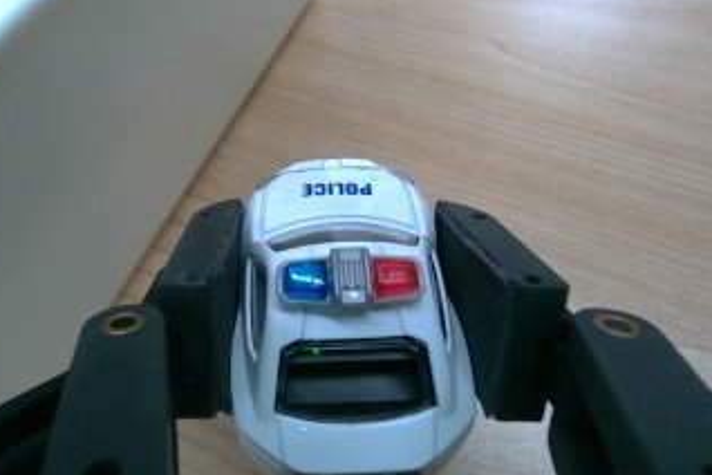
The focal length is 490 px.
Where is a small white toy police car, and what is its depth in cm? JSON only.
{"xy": [354, 395], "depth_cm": 7.2}
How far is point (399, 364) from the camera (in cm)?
7.4
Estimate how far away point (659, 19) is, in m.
0.186
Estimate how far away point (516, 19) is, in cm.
19.4
